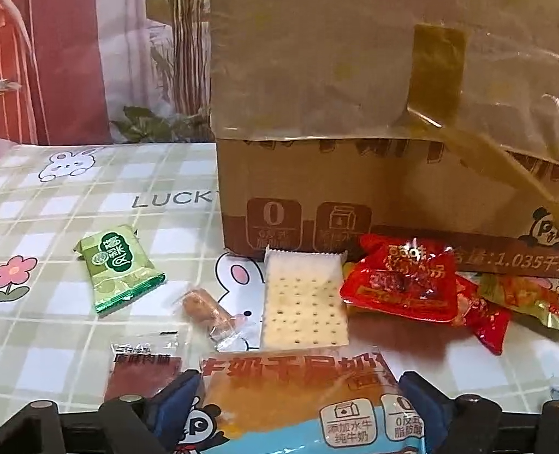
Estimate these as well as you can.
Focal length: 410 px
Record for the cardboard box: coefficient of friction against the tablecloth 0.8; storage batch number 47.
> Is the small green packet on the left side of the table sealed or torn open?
It appears sealed.
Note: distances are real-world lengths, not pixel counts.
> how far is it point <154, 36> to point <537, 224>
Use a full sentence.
A straight line from point <154, 36> to point <537, 224> would be 64.7 cm long.
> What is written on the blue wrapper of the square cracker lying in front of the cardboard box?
The square cracker is in a clear wrapper, not a blue one.
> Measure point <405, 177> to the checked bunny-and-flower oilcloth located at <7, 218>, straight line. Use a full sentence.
The Euclidean distance from point <405, 177> to the checked bunny-and-flower oilcloth located at <7, 218> measures 36.4 cm.
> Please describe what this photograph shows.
A gripper is positioned at a brown and blue milk-themed package on a checked tablecloth, with several small wrapped snacks and a taped cardboard box nearby.
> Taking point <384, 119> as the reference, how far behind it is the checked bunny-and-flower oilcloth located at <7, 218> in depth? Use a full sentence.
The front-to-back separation from point <384, 119> back to the checked bunny-and-flower oilcloth located at <7, 218> is 12.8 cm.
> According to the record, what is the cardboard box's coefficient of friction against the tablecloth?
0.8
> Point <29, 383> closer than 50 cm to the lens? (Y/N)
Y
